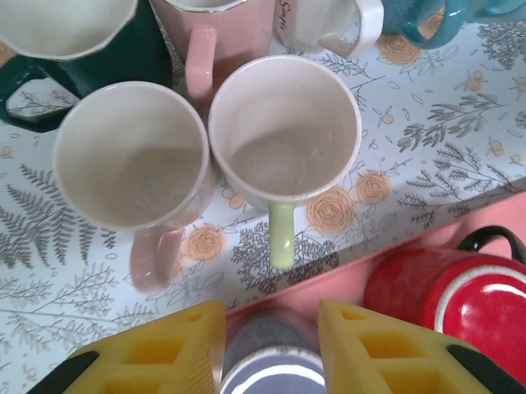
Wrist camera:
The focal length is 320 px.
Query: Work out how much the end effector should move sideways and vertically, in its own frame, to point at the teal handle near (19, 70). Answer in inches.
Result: 5.4 inches left, 2.3 inches up
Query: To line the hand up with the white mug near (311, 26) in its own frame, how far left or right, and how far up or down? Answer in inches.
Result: 1.2 inches right, 3.3 inches up
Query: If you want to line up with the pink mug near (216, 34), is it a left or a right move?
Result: Left
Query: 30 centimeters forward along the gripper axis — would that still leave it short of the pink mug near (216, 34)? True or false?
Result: False
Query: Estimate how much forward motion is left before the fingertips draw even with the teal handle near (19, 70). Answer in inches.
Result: 4.7 inches
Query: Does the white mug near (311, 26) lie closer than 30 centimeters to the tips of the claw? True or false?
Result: True
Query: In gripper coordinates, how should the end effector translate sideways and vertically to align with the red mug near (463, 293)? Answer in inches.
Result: 4.1 inches right, 2.0 inches down
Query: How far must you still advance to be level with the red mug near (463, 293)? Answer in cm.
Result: 6.3 centimeters
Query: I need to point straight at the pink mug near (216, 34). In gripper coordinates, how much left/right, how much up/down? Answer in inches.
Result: 1.2 inches left, 3.0 inches up
